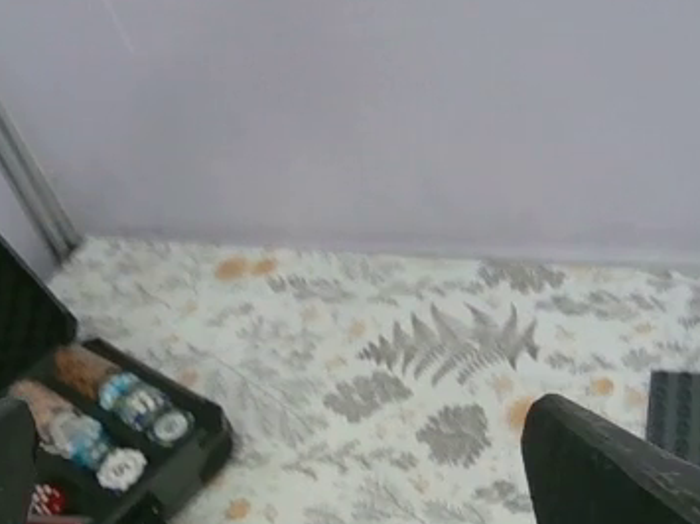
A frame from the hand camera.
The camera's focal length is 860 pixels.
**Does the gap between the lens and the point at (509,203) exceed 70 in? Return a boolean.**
false

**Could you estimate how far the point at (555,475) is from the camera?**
0.135 m

